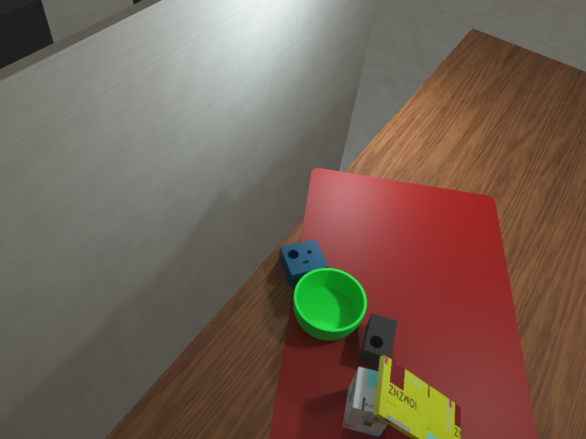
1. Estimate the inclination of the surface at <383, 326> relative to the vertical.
Approx. 90°.
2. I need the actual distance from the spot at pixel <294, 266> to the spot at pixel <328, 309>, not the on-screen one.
Approx. 0.082 m.
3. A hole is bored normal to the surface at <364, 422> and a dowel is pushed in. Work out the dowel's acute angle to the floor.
Approx. 0°.
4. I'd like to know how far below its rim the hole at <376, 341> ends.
Approx. 0.023 m.
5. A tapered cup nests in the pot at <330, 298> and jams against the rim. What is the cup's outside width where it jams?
Approx. 0.098 m.
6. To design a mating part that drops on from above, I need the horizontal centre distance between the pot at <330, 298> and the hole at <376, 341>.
Approx. 0.088 m.
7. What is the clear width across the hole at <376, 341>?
Approx. 0.019 m.
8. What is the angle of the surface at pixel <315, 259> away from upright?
Approx. 90°.
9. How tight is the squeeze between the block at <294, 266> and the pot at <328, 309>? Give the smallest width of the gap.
Approx. 0.007 m.
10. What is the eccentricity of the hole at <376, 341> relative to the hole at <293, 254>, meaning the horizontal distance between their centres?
Approx. 0.186 m.
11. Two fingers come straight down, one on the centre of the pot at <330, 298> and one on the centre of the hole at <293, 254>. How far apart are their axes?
Approx. 0.099 m.
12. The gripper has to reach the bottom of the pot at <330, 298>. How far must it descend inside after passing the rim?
Approx. 0.038 m.
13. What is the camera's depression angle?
Approx. 49°.
